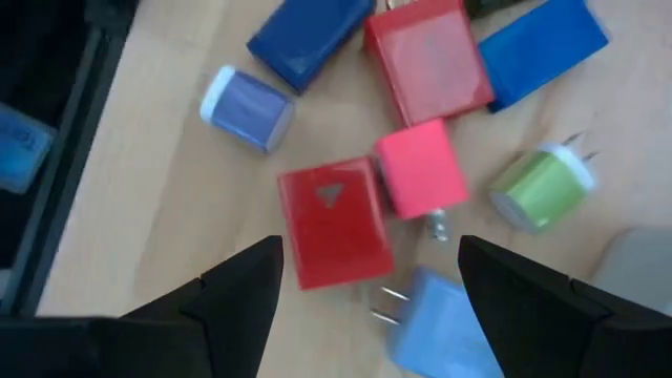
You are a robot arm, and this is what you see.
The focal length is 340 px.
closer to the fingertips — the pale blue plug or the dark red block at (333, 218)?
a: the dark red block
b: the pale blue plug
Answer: a
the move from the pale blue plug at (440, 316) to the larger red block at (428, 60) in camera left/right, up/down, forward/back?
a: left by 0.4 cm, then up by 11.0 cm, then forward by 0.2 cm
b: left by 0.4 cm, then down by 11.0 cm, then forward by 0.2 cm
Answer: a
